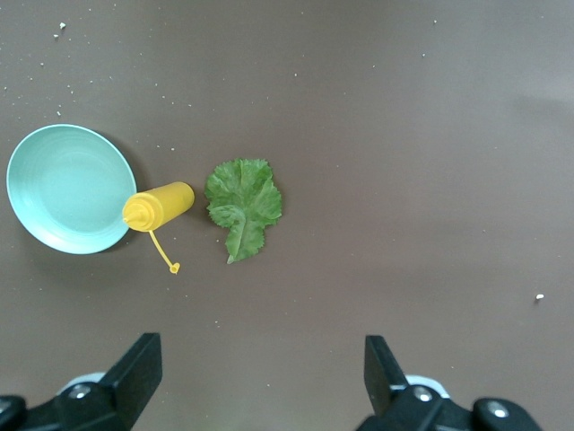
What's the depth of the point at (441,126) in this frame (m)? Maybe 0.518 metres.
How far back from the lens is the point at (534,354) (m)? Approximately 0.598 metres.
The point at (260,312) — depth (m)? The depth is 0.589 metres.
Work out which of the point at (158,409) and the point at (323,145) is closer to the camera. the point at (323,145)
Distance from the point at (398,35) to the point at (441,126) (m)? About 0.145 metres.
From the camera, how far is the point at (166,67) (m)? The depth is 0.505 metres.
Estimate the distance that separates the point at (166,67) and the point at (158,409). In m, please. Approximately 0.592 metres.
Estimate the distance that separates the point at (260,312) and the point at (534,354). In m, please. My estimate is 0.483 metres.
